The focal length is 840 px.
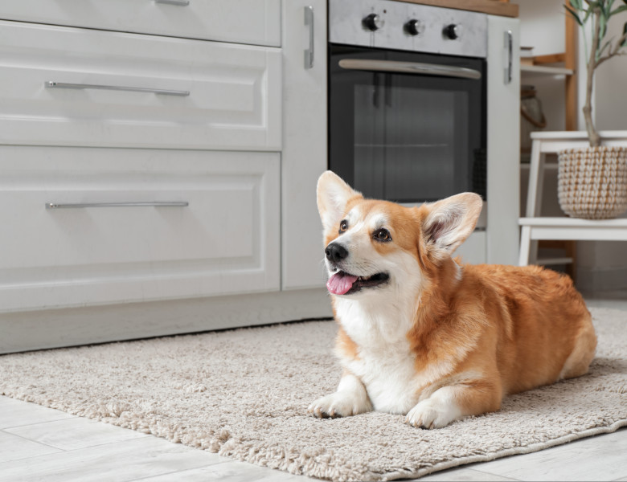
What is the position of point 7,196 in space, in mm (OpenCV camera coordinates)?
(-830, -121, 2270)

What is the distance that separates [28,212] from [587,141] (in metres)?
2.43

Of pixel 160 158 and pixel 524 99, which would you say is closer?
pixel 160 158

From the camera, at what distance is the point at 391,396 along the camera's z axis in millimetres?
1639

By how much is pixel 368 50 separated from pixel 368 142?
0.33 metres

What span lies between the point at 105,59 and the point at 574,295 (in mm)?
1458

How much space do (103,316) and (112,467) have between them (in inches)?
48.6

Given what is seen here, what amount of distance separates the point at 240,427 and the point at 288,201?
1397mm

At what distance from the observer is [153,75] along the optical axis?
8.29ft

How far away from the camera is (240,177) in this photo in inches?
107

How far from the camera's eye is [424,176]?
3168mm

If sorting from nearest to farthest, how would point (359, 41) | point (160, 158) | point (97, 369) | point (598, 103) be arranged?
1. point (97, 369)
2. point (160, 158)
3. point (359, 41)
4. point (598, 103)

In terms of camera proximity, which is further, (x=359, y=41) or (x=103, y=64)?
(x=359, y=41)

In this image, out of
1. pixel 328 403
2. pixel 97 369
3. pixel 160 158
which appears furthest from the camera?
pixel 160 158

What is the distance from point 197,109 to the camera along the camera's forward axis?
103 inches

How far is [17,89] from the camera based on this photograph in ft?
7.45

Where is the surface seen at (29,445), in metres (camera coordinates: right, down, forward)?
(-0.50, 0.36, 1.46)

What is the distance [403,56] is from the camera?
311 centimetres

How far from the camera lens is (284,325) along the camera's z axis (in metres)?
2.85

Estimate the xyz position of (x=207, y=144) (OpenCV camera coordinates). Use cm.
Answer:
(-33, -30, 262)

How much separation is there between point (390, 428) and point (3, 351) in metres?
1.30

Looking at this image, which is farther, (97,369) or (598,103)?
(598,103)

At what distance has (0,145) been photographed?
2262 millimetres
